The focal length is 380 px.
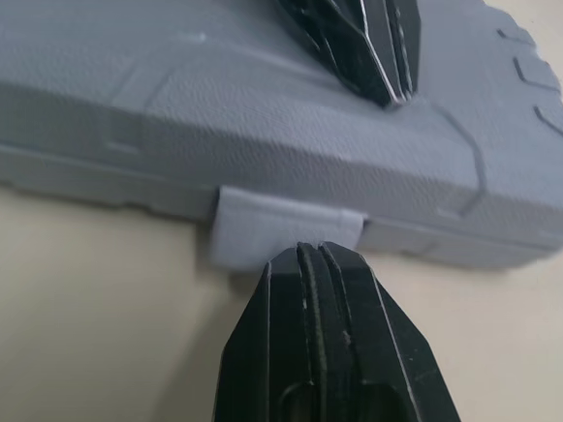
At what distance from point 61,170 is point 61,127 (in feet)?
0.042

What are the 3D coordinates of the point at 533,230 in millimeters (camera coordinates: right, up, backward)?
(74, -6, -109)

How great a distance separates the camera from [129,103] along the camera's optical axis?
0.080 m

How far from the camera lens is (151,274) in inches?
4.03

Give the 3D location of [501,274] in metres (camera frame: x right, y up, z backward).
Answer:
(0.076, -0.022, -0.130)

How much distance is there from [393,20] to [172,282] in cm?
8.8

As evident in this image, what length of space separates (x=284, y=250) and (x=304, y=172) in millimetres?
20

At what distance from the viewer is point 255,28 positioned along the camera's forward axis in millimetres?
102

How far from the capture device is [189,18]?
99 millimetres

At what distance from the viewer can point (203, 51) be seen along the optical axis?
9.0 cm

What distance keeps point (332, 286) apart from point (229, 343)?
0.021 m

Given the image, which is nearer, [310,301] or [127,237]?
[310,301]

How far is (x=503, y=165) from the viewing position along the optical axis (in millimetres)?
100

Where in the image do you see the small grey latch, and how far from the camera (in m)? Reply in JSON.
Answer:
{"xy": [278, 235], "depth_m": 0.093}

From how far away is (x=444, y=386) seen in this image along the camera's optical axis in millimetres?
57

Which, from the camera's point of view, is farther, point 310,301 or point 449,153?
point 449,153

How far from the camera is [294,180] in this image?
0.090 metres
